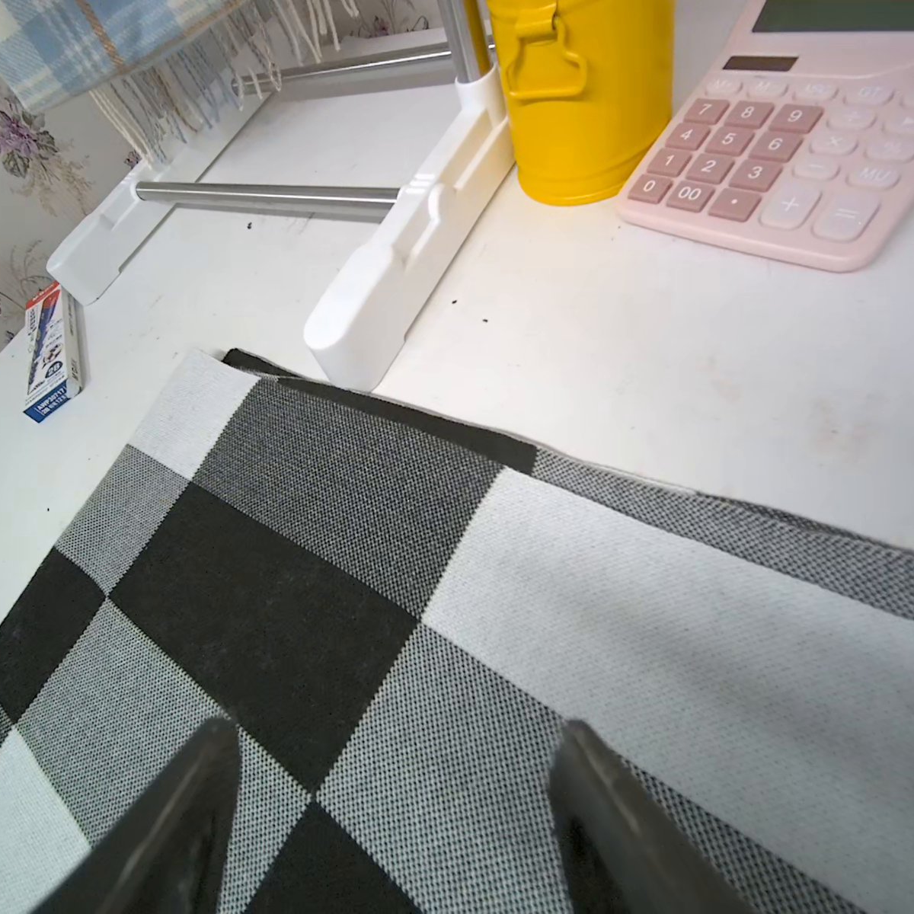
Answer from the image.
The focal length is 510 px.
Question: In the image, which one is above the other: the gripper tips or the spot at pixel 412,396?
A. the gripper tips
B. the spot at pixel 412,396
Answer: B

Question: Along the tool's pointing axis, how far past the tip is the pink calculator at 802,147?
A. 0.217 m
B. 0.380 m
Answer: A

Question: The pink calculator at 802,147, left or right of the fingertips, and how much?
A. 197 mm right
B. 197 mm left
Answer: A

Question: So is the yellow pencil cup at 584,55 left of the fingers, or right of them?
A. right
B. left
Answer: A

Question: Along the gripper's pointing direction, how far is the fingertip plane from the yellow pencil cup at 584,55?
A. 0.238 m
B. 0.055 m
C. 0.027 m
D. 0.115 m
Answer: A

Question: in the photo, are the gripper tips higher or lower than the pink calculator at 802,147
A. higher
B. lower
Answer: B

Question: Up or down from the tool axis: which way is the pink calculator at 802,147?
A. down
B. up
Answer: B

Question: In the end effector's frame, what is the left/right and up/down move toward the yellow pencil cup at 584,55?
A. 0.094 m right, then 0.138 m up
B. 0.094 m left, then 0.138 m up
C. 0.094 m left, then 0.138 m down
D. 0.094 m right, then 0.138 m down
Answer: A

